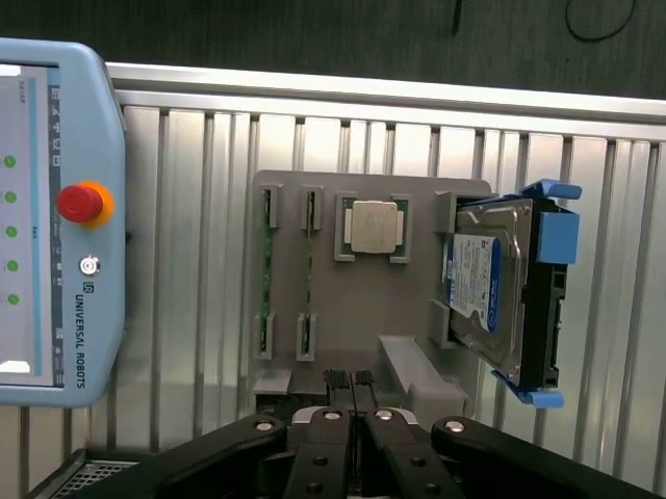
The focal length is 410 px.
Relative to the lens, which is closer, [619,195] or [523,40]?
[619,195]

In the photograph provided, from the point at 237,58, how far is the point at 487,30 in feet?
2.421

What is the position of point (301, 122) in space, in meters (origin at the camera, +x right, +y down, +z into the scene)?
(-0.028, -0.118, 0.365)

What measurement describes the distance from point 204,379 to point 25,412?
17.2 centimetres

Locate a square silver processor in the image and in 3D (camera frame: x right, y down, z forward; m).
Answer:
(375, 227), at (0.036, -0.023, 0.346)

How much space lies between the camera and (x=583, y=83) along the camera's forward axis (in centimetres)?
121.6

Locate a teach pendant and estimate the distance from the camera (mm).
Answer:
[52, 229], 328 mm

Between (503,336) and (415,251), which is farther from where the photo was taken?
(415,251)

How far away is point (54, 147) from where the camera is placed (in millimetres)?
321

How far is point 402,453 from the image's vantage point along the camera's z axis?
0.289 ft

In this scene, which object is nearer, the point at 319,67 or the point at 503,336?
the point at 503,336

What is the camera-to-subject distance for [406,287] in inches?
14.30

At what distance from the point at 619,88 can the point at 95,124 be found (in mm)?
1442

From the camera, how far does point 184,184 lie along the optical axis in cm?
36.3

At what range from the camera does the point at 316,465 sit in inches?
3.31

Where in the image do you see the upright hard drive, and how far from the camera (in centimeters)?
[489,286], 25.7 centimeters

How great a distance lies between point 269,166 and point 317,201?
6.2cm

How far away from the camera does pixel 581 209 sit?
37.0 centimetres

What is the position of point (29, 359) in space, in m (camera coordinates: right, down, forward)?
(-0.255, 0.089, 0.341)

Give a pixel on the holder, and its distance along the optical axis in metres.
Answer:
(359,312), 0.364 metres

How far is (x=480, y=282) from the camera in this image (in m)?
0.271
